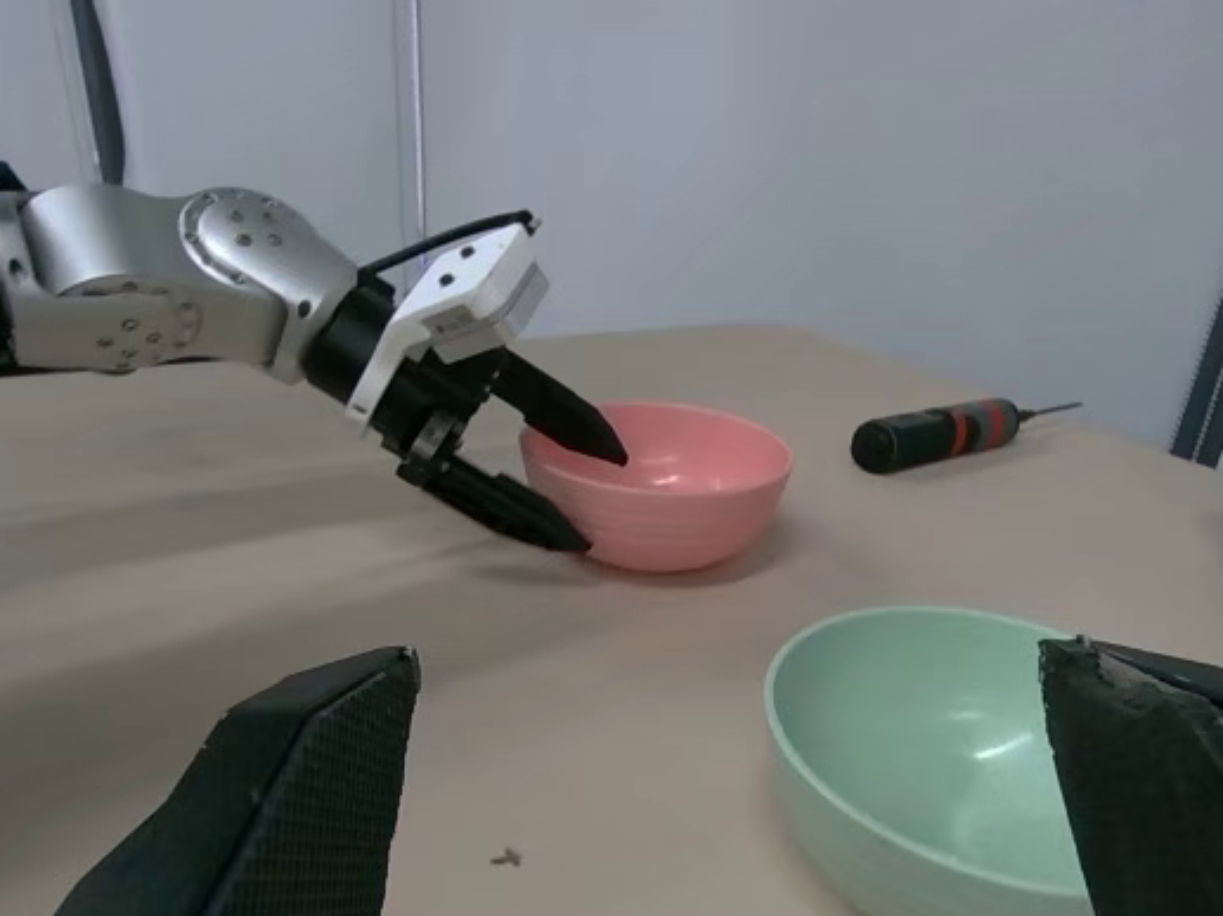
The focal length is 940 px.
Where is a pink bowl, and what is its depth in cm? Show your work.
Position in the image: (694, 495)
Opposite edges: (535, 487), (784, 487)
Size in pixels = 784 − 535 = 249 px
Actual size ≈ 11.1 cm
Depth = focal length × actual size ÷ size in pixels = 940 × 11.1 ÷ 249 = 41.9 cm
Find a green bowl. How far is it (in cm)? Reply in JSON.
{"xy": [921, 787], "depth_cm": 30.7}
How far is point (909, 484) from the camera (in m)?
0.57
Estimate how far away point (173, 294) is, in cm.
35.1
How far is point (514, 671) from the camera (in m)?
0.36
